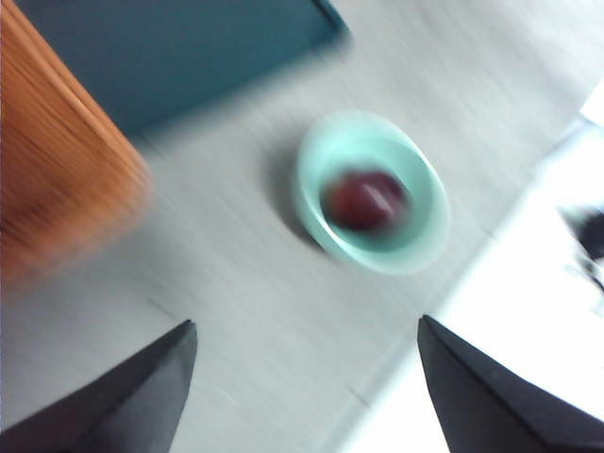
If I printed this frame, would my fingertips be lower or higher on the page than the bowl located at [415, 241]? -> Lower
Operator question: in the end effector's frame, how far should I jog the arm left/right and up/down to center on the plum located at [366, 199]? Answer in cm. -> Right: 4.2 cm, down: 2.1 cm
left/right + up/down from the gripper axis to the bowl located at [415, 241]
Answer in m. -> Right: 0.085 m, down: 0.060 m
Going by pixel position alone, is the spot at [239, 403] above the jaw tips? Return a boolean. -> False
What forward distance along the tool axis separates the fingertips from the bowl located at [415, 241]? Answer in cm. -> About 21.4 cm
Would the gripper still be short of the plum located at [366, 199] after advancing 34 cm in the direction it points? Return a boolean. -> False
